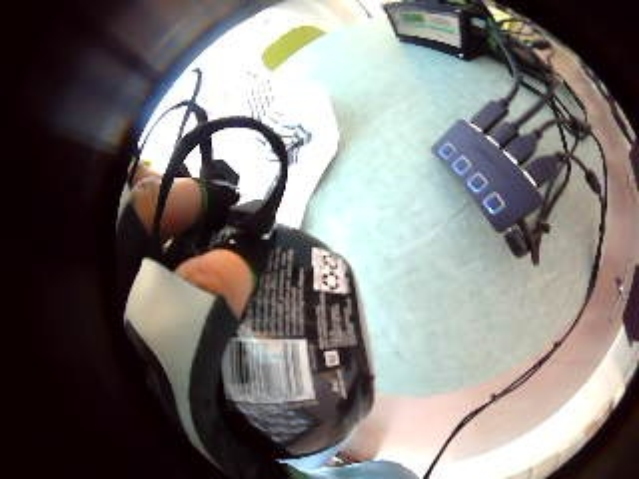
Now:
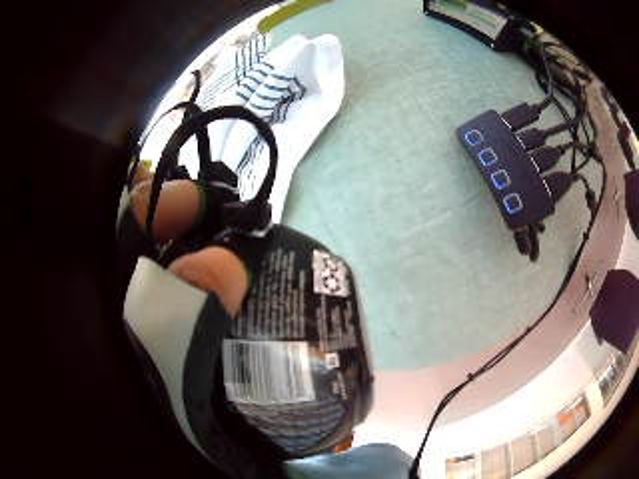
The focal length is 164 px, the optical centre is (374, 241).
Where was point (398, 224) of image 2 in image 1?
[392, 244]
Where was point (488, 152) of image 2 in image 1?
[461, 160]
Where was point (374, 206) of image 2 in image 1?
[370, 229]
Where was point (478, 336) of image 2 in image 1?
[491, 358]
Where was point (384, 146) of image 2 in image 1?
[374, 176]
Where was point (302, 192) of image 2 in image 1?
[313, 222]
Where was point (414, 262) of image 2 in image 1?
[410, 279]
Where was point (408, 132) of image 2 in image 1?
[393, 160]
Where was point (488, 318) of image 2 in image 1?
[500, 336]
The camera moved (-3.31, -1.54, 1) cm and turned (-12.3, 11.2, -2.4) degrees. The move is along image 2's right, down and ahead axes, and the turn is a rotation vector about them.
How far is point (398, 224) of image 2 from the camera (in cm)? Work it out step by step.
Match in image 1: (392, 244)
Lens distortion: small
Without the rotation = (392, 244) rotated by (12.3, -11.2, 2.4) degrees = (360, 208)
Parallax in x = 360 - 398 = -38 px
Pixels from centre = 360 - 374 = -14 px
Depth = (focal length · move right - pixels from centre · move ahead) / parallax = (164 · (-3.31) - (-14) · 1) / (-38) = (-542.84 - (-14)) / (-38) = -528.84 / (-38) = 13.9 cm
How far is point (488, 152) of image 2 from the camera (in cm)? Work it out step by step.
Match in image 1: (461, 160)
Lens distortion: too large to triangulate
Estimated depth ≈ 8.7 cm
